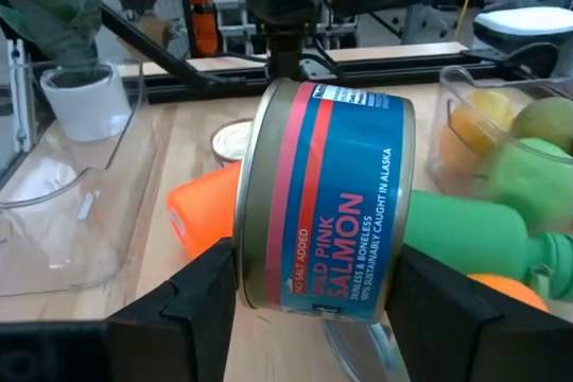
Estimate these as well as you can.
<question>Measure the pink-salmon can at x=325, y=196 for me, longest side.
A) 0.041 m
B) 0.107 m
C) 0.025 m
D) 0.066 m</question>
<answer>D)</answer>
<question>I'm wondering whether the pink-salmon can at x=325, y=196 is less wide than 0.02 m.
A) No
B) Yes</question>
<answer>A)</answer>
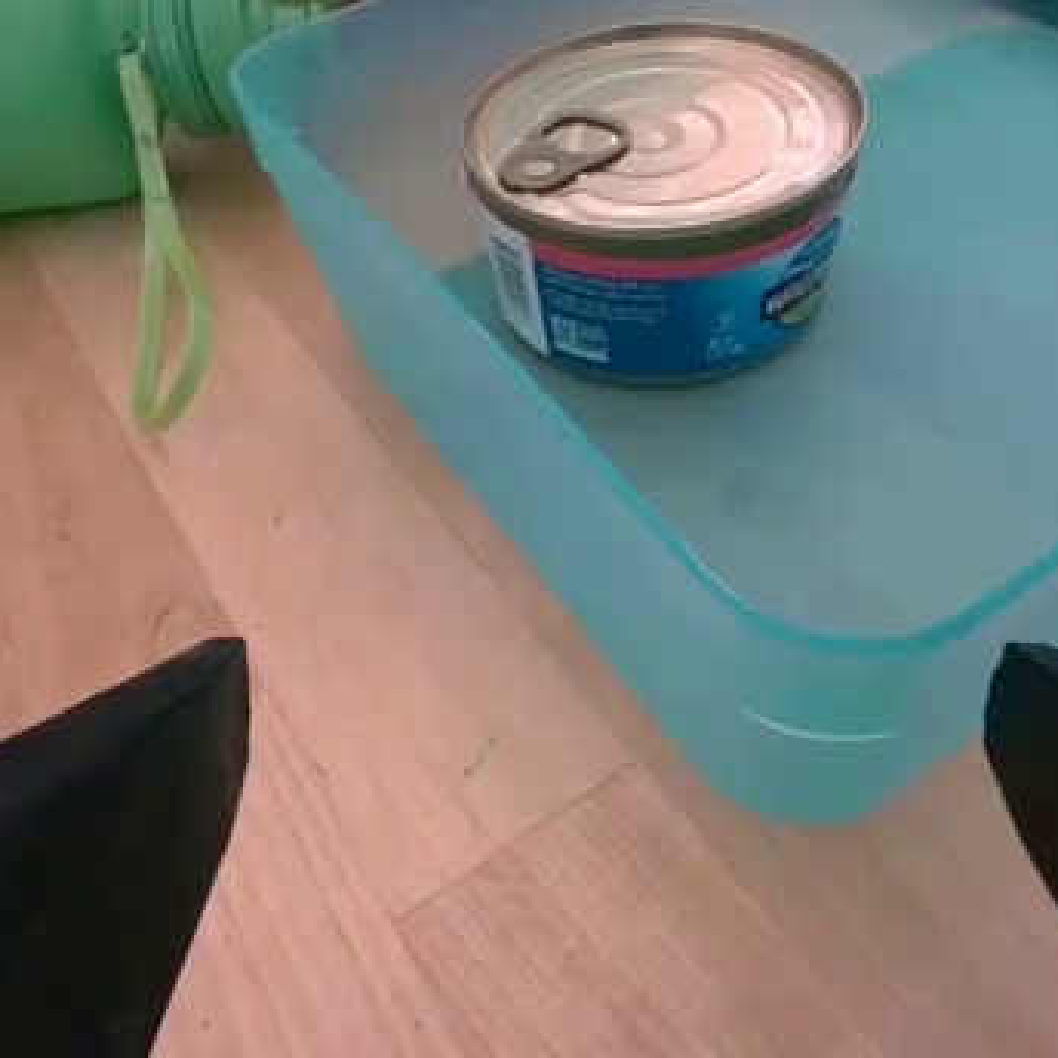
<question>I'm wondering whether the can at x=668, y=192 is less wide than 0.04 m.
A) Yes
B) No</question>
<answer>B)</answer>
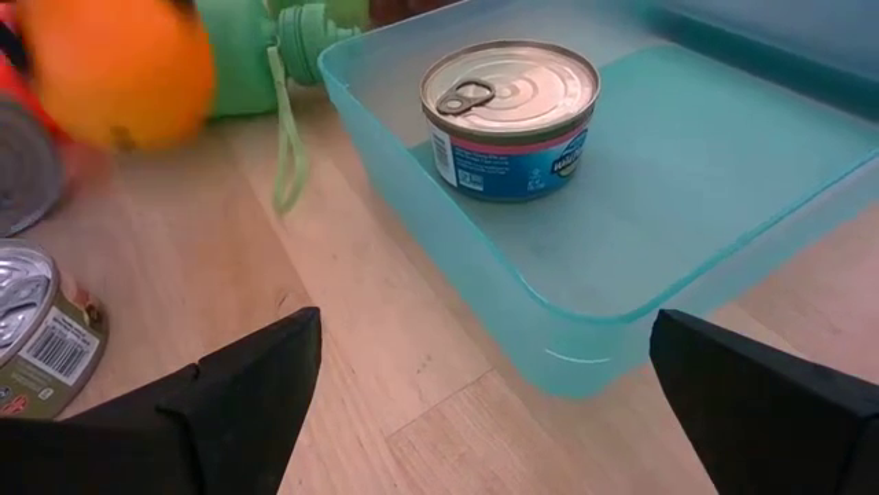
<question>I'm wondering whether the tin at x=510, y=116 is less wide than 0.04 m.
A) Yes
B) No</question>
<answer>B)</answer>
